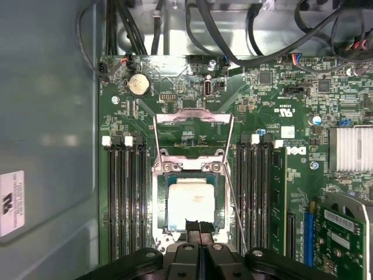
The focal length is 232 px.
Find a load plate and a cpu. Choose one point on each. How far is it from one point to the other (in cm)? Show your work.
Load plate: at (193, 125), depth ≈ 22.6 cm
Cpu: at (192, 201), depth ≈ 21.8 cm
Offset across the image ≈ 7.3 cm
Depth offset = 22.6 - 21.8 = 0.8 cm
Straight-line distance = sqrt(offset across the image^2 + depth offset^2) = sqrt(7.3^2 + 0.8^2) = 7.3 cm
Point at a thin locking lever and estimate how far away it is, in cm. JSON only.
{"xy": [235, 204], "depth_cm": 22.2}
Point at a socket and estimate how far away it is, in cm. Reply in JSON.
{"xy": [160, 175], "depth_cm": 22.4}
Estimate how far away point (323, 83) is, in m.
0.225
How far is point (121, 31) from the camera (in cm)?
24.0
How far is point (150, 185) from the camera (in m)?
0.226
